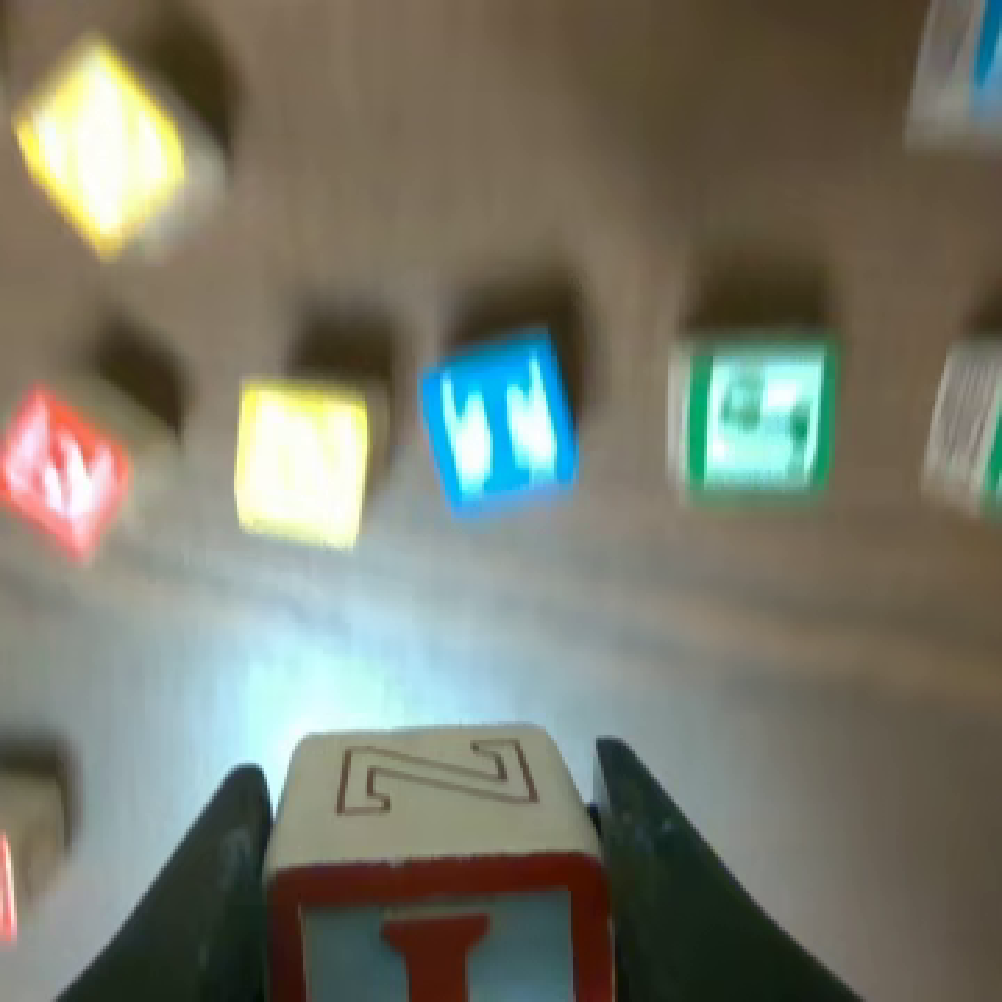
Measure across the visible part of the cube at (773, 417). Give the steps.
Real size ≈ 3.3 cm
Endpoints: (672, 417), (833, 417)
Size in pixels = 833 - 672 = 161 px
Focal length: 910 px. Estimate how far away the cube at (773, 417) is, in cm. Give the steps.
Distance from the camera = focal length · real size / size in pixels = 910 · 3.3 / 161 = 18.7 cm
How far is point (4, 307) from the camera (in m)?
0.244
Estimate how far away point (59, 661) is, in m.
0.267
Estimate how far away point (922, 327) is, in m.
0.212
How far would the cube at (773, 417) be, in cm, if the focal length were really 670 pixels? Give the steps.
Distance from the camera = focal length · real size / size in pixels = 670 · 3.3 / 161 = 13.7 cm
